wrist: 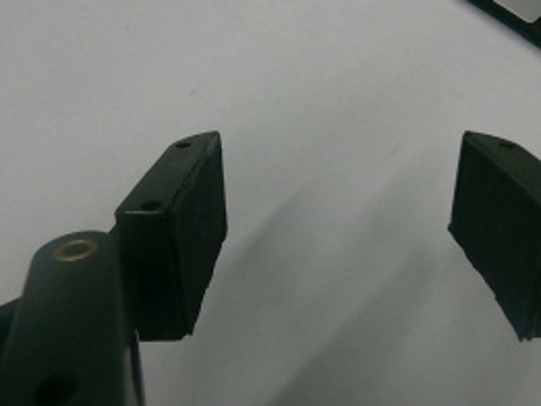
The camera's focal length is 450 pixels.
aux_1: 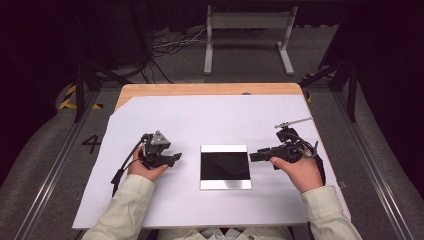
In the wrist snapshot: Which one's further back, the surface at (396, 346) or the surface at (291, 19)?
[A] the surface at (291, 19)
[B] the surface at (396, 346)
A
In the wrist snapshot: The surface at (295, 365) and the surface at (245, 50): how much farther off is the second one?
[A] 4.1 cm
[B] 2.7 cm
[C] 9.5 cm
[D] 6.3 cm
A
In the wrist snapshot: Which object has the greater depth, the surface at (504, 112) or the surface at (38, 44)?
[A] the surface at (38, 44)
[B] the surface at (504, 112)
A
